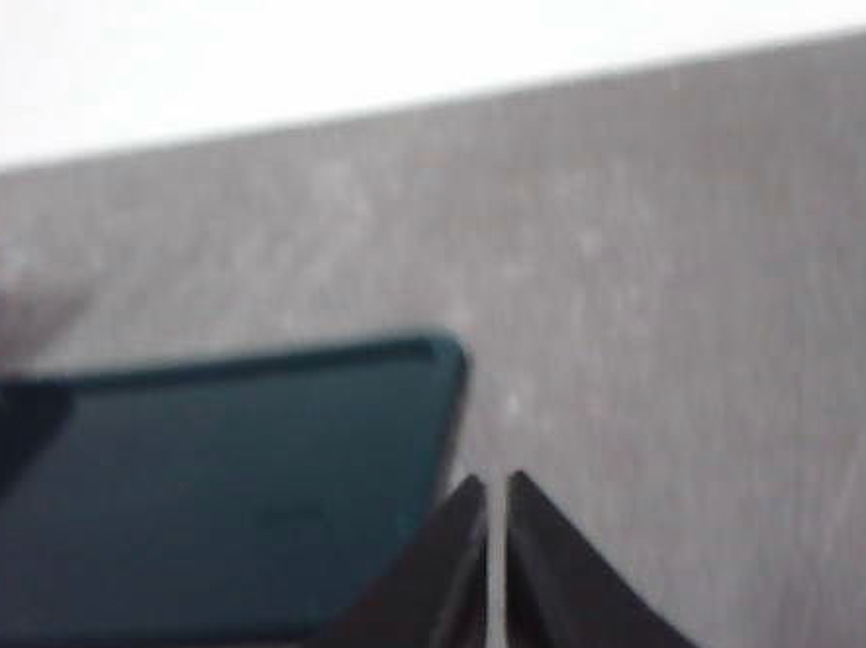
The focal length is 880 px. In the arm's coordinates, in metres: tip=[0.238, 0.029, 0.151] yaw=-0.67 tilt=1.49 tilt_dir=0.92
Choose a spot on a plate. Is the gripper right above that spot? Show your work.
Plate: pixel (183, 500)
Going straight down, the gripper lands: below the picture
Offset right in the picture ≈ -0.155 m
Offset up in the picture ≈ 0.182 m
Picture right, in the arm's axes = (cos(yaw), sin(yaw)) = (cos(-0.67), sin(-0.67)) = (0.784, -0.621)
Picture up, in the arm's axes = (-sin(yaw), cos(yaw)) = (0.621, 0.784)
Move = offset right × picture right + offset up × picture up = -0.155 × (0.784, -0.621) + 0.182 × (0.621, 0.784) = (-0.008, 0.239) m
Goal = tip + move = (0.238, 0.029) + (-0.008, 0.239) = (0.230, 0.268) m
Distance to move = √((-0.008)² + 0.239²) = 0.239 m
Lined up (within 0.02 m)? 0.239 ≥ 0.02, so no
